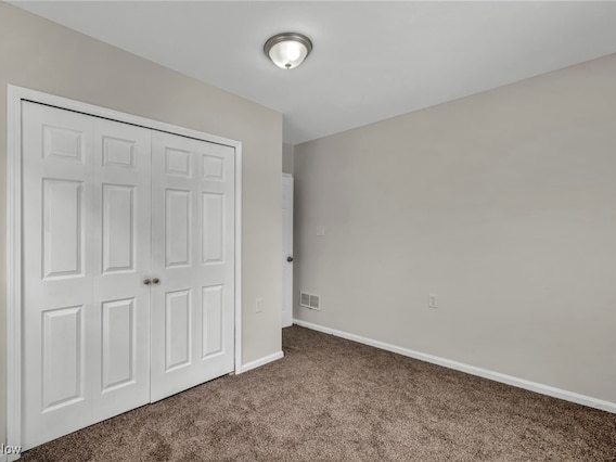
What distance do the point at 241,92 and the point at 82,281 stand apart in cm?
191

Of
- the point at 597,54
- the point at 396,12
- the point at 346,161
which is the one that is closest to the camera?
the point at 396,12

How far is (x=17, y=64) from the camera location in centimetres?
175

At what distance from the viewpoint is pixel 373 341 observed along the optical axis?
140 inches

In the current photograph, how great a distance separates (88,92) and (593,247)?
3591mm

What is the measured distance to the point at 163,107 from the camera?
2351mm

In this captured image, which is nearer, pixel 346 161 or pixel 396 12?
pixel 396 12

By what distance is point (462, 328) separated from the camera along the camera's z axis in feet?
9.57

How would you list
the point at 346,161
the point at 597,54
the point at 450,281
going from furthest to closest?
the point at 346,161, the point at 450,281, the point at 597,54

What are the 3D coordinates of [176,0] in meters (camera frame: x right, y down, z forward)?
(-0.70, -1.23, 1.69)

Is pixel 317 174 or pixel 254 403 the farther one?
pixel 317 174

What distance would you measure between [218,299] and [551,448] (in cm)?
244

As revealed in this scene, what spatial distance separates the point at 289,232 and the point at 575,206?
2940 mm

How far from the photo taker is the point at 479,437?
1.94m

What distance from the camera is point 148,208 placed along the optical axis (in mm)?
2267

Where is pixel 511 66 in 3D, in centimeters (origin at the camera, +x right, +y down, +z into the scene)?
(152, -123, 238)

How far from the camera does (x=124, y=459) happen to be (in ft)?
5.67

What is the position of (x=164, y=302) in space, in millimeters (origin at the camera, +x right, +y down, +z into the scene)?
(-1074, 530, 2369)

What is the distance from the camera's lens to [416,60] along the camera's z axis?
2.29m

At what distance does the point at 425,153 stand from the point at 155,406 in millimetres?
3171

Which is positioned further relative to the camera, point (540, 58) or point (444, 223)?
point (444, 223)

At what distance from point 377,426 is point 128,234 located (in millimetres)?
2097

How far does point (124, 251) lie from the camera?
2160 mm
